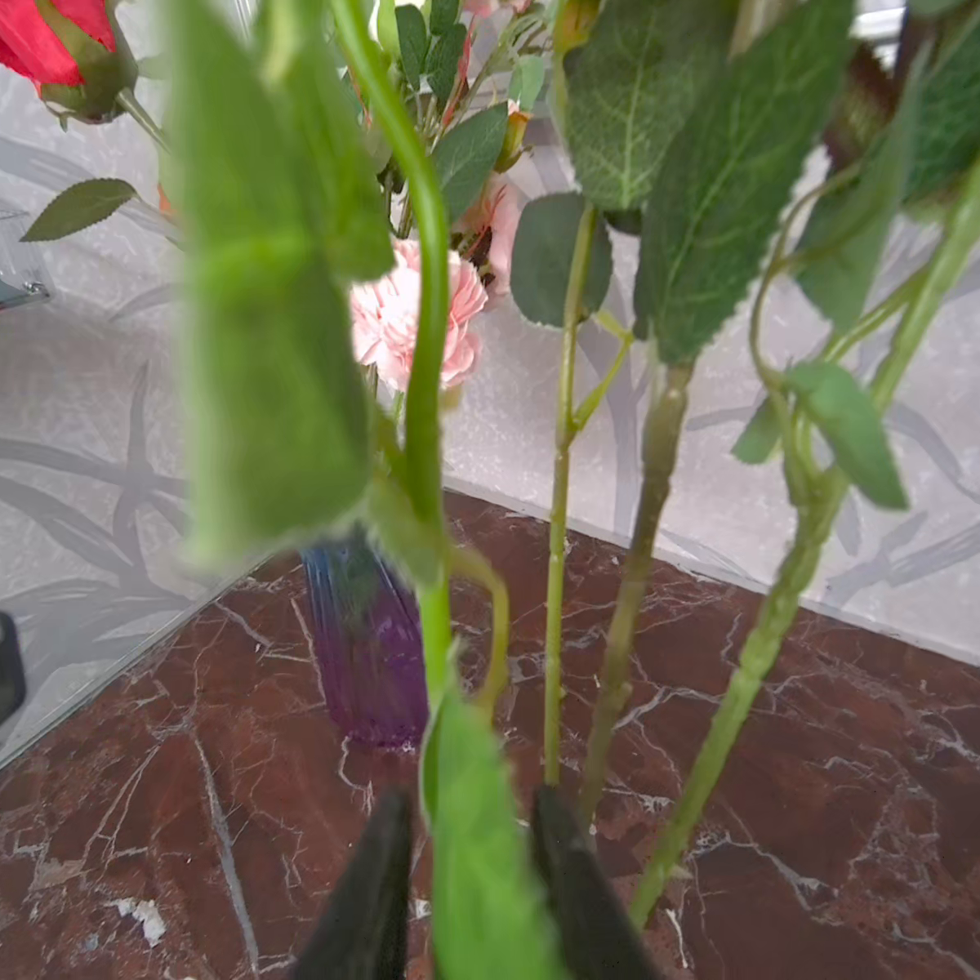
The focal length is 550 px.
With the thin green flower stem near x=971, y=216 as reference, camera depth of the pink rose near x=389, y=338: farther.
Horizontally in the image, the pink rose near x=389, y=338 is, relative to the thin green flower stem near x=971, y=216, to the left.
